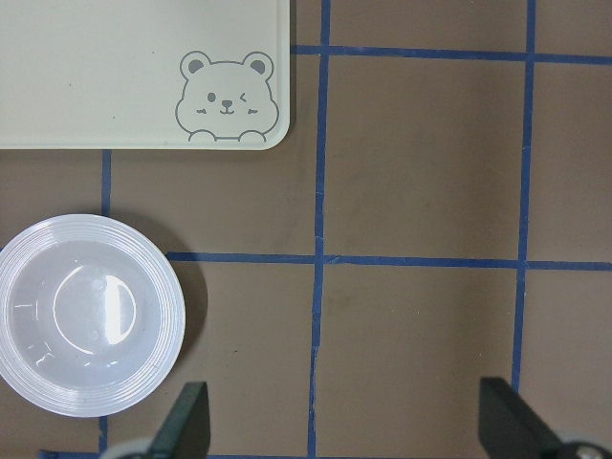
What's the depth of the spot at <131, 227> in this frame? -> I'd estimate 0.511 metres.
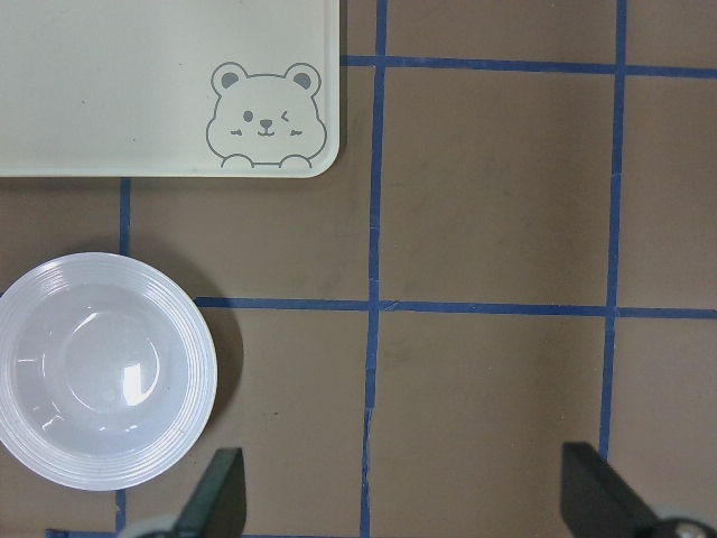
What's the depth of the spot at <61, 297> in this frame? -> I'd estimate 0.487 metres.
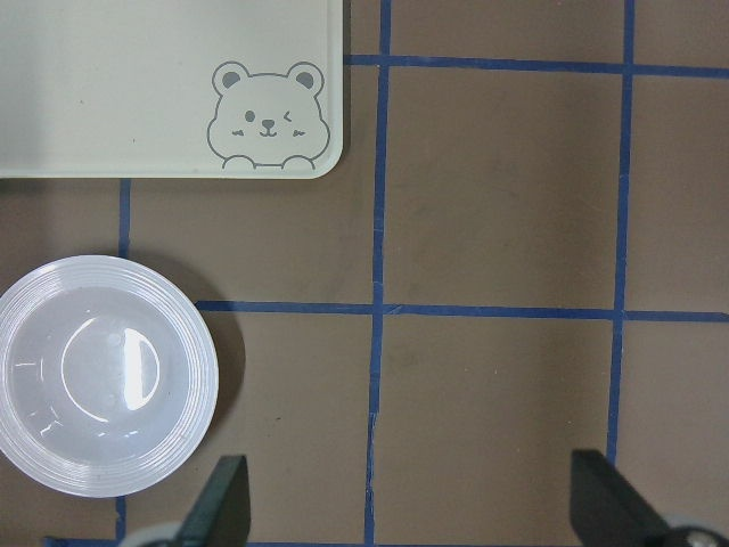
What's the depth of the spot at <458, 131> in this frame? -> I'd estimate 0.512 metres.
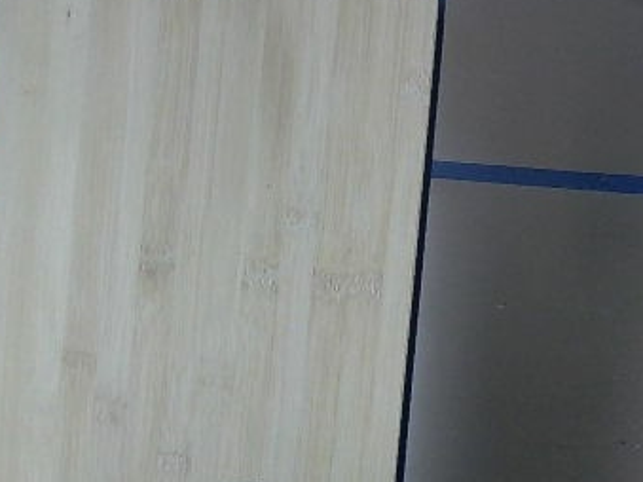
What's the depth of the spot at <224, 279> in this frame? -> I'd estimate 0.495 metres.
